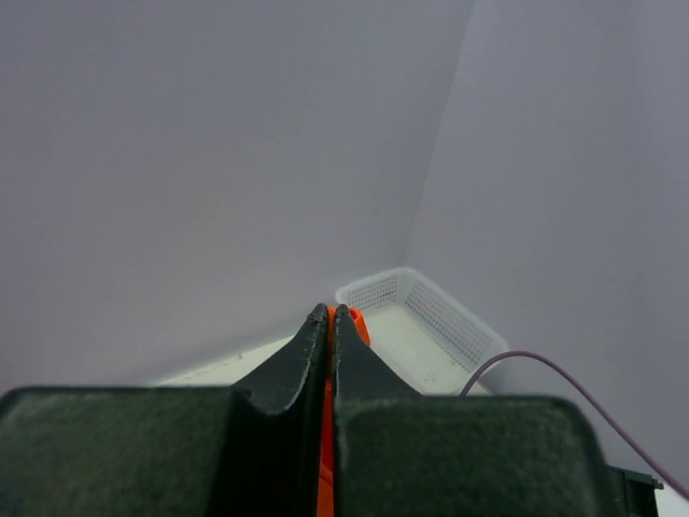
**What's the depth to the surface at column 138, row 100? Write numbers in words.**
Fifty-six centimetres.

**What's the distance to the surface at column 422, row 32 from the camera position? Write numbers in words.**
Seventy-eight centimetres.

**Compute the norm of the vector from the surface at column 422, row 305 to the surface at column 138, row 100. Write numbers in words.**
Seventy-nine centimetres.

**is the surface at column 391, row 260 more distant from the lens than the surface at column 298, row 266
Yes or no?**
Yes.

